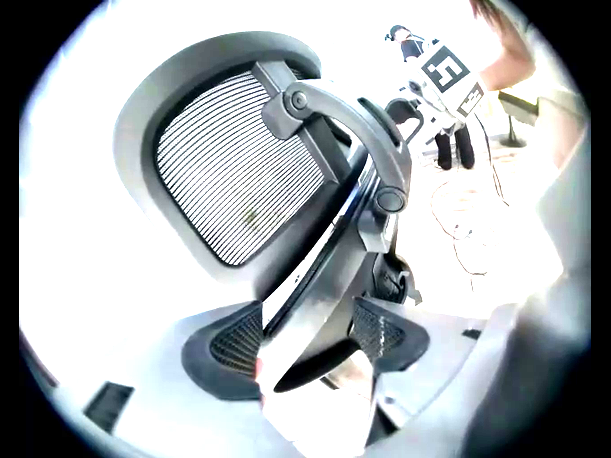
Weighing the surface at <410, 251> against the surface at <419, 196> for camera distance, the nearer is the surface at <410, 251>.
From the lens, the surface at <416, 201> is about 120.9 cm away.
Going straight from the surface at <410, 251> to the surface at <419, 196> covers 73.3 cm.
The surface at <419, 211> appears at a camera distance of 110.9 cm.
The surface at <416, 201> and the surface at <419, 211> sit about 16.7 cm from each other.
